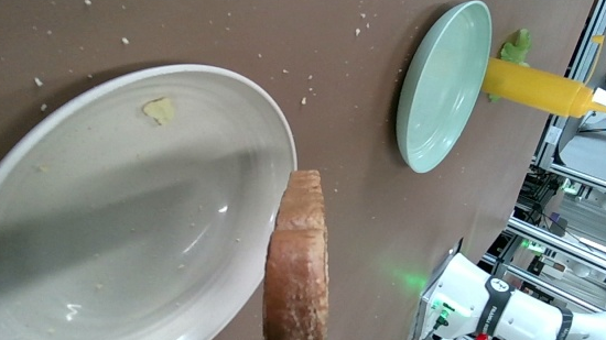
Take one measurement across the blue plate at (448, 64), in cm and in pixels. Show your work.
True size ≈ 18.8 cm
Opposite edges: (414, 169), (470, 1)
Size in the image = √((470 - 414)² + (169 - 1)²) = 177 px
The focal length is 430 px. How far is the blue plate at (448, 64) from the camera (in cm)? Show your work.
Distance from the camera = focal length × true size / size in the image = 430 × 18.8 / 177 = 45.7 cm
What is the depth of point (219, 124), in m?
0.254
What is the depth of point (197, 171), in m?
0.258
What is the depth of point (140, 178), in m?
0.228
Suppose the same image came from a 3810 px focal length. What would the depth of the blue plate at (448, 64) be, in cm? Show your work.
Distance from the camera = focal length × true size / size in the image = 3810 × 18.8 / 177 = 404.7 cm
